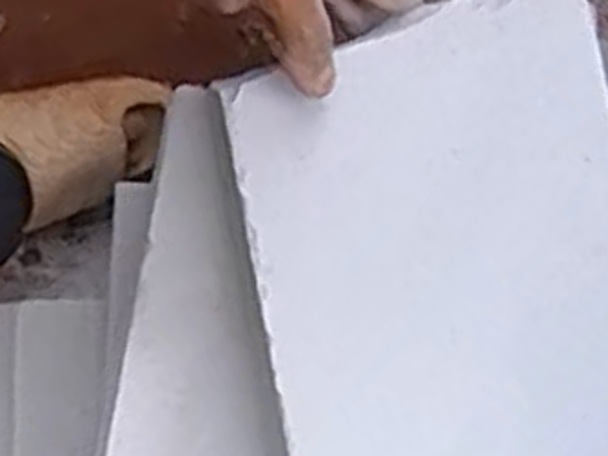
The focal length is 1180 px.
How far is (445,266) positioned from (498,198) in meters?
0.043

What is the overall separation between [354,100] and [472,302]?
0.380 feet

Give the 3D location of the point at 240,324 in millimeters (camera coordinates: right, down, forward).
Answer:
(-34, 51, 630)

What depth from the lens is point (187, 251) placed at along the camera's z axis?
633mm

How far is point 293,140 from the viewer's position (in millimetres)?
577

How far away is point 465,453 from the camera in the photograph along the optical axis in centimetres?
56.9

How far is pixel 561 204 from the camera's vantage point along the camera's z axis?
587 millimetres

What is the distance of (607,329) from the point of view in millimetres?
580

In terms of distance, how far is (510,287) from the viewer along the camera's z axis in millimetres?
580

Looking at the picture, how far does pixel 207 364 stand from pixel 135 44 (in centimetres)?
59.2

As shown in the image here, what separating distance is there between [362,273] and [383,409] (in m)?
0.067

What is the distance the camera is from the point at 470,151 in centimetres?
58.9

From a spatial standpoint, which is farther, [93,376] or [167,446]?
[93,376]

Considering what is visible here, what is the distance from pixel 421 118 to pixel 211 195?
0.407ft

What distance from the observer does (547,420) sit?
57.5 centimetres

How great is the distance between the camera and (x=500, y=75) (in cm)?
59.7

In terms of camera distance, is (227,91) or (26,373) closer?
(227,91)

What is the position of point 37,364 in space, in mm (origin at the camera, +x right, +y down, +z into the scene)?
(-189, 97, 850)

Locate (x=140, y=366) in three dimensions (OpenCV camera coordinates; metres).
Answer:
(-0.086, 0.073, 0.631)

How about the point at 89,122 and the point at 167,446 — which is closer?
the point at 167,446

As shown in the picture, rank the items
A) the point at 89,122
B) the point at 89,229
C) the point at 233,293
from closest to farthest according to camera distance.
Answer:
the point at 233,293, the point at 89,122, the point at 89,229

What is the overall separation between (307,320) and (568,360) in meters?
0.133

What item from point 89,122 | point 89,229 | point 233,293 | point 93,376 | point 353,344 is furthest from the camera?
point 89,229
